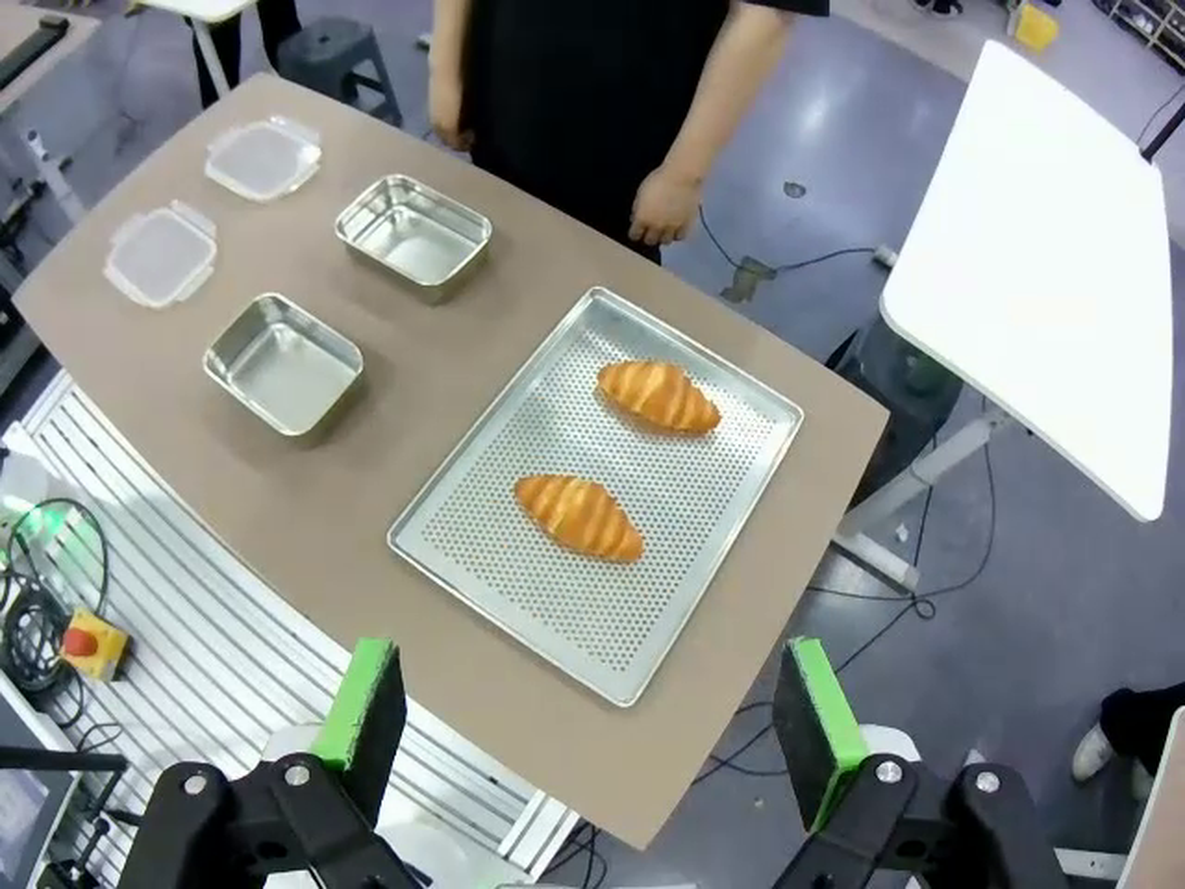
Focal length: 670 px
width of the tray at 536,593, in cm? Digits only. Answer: 30.8
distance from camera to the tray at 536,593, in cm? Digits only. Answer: 67.6
